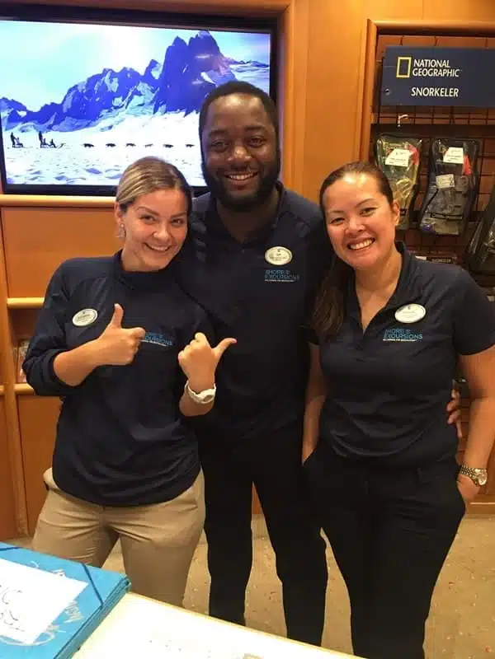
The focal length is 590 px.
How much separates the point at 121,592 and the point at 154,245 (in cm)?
71

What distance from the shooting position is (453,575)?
238 centimetres

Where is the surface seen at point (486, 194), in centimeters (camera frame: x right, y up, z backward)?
(99, 56, -245)

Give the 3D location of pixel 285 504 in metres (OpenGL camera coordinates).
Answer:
(0.11, -0.50, -1.68)

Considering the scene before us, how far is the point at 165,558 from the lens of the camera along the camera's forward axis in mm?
1345

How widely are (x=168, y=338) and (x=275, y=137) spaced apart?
1.98ft

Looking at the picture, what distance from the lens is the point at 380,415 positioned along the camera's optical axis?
1.34m

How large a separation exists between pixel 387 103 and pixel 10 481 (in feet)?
7.12

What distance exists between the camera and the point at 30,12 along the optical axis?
2.20 meters

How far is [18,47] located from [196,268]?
136 centimetres

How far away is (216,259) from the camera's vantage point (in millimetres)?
1520

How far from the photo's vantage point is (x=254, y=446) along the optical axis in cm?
162

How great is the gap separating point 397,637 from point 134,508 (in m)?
0.71

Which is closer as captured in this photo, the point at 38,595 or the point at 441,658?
the point at 38,595

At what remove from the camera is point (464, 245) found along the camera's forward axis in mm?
2520

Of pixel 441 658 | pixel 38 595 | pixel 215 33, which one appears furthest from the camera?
pixel 215 33

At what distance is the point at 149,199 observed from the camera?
131 centimetres

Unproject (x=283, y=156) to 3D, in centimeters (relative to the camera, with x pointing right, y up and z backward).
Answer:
(14, 68, -232)

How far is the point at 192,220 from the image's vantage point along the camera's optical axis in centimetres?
158

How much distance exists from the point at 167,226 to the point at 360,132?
129 cm

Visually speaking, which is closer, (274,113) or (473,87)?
(274,113)

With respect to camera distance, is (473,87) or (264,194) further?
(473,87)

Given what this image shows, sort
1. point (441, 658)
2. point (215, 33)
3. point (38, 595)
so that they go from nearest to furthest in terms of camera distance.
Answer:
point (38, 595)
point (441, 658)
point (215, 33)
